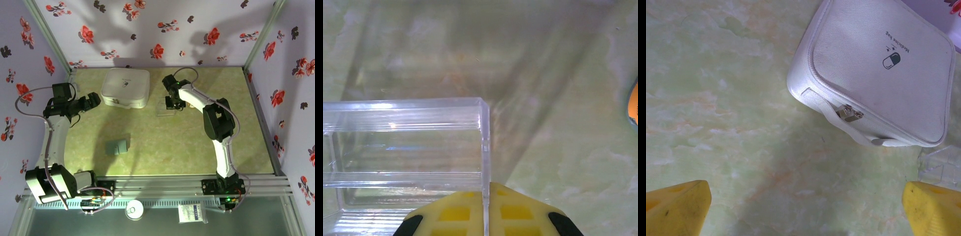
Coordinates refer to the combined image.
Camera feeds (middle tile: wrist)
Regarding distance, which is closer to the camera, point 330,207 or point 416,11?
point 416,11

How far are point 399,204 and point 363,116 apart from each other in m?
0.065

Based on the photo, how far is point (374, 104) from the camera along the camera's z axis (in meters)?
0.119

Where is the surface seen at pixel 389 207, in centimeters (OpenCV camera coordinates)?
(-6.5, 6.3, 13.3)

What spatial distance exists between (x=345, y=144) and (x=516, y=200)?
0.116 metres

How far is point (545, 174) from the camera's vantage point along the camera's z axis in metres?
0.128

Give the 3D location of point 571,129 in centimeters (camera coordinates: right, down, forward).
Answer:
(5.8, 0.7, 12.2)

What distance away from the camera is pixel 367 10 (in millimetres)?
110

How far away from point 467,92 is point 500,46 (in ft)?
0.109

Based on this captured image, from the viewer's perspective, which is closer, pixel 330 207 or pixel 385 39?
pixel 385 39

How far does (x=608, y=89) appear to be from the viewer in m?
0.118

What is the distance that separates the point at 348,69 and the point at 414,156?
6.7 cm

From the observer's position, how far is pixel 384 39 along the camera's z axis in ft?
0.370

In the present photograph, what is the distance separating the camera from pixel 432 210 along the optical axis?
0.218 feet

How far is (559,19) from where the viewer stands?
4.34 inches

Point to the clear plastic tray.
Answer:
[401, 147]

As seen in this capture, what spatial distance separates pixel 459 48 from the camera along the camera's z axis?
4.47 inches
